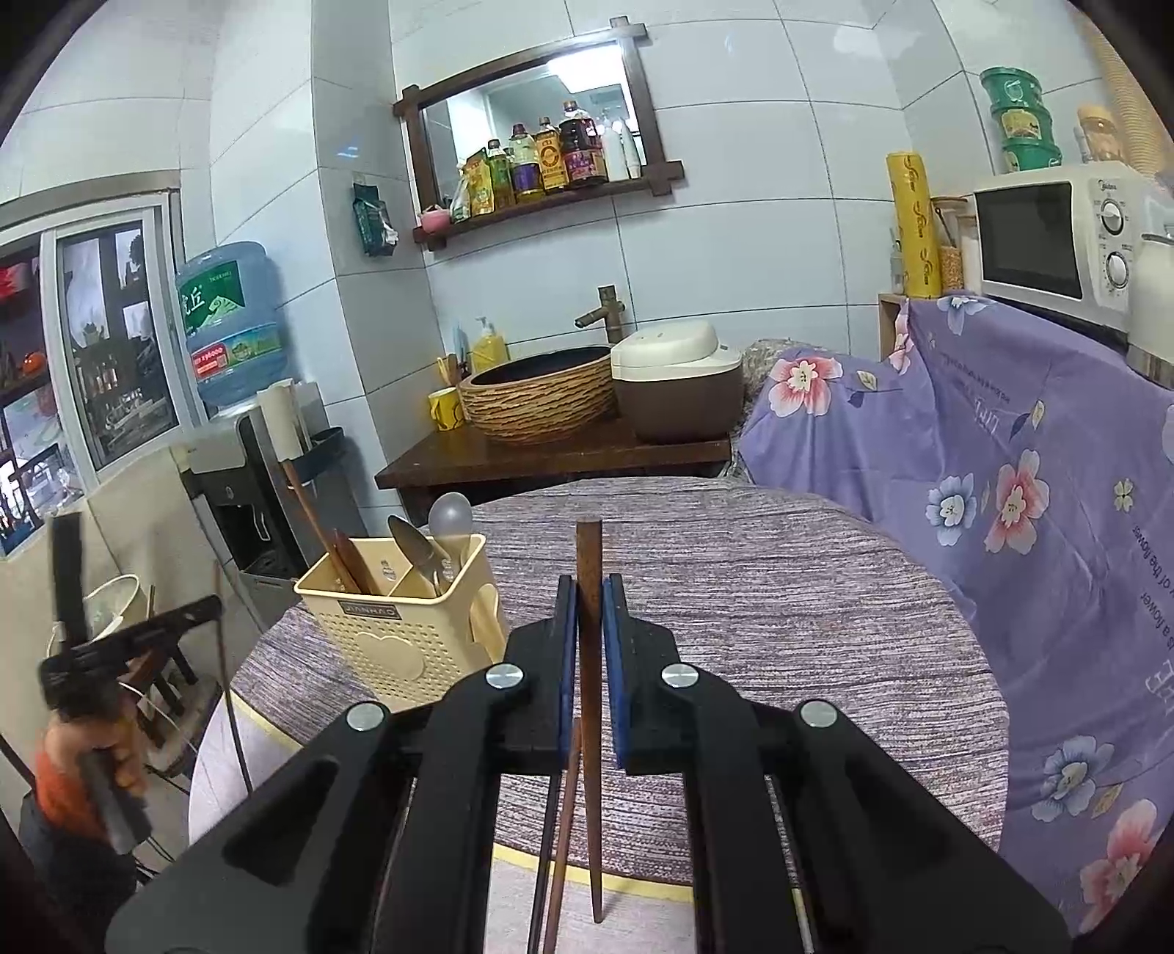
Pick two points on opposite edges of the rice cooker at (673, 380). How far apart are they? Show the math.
Actual span ≈ 22.7 cm
Edges: (614, 385), (742, 376)
Span in the image = √((742 − 614)² + (385 − 376)²) = 128 px
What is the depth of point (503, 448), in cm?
96.8
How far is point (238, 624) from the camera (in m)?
0.959
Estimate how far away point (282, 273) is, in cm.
87.9
